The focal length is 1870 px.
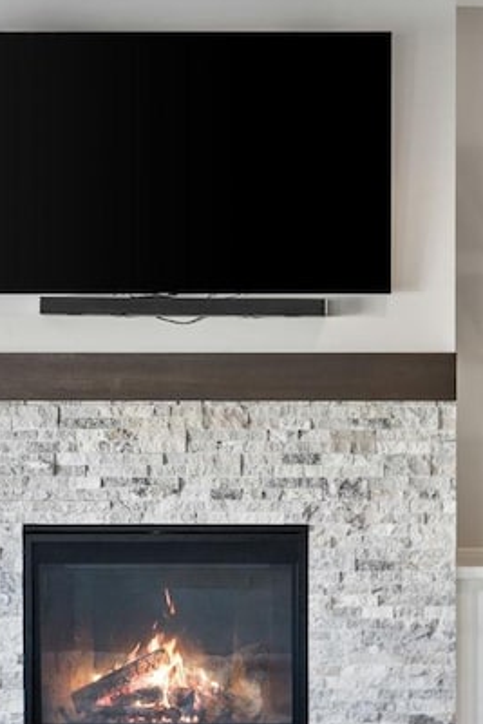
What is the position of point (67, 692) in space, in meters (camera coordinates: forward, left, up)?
(5.79, 0.53, -1.02)

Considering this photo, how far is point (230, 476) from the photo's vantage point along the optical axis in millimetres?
5722

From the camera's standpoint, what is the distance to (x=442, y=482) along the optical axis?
5696 millimetres

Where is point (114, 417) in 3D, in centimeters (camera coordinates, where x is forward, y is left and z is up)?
(573, 38, -17)

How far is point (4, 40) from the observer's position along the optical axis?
18.7ft

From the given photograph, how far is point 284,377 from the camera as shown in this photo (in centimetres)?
570

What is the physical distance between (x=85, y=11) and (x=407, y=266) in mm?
1258

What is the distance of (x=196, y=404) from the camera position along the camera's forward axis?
572 centimetres

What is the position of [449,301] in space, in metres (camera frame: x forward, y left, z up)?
(5.74, -0.64, 0.19)

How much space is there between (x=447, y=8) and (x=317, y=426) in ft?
4.40

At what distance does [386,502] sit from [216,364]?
67cm

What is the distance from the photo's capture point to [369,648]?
18.7ft

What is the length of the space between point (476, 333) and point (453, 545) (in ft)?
2.84

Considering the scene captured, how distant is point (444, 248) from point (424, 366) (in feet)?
1.22

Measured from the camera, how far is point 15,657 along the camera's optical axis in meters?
5.73

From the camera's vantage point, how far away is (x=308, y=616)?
571cm

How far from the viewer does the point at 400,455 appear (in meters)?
5.71

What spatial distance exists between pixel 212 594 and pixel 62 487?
57 centimetres
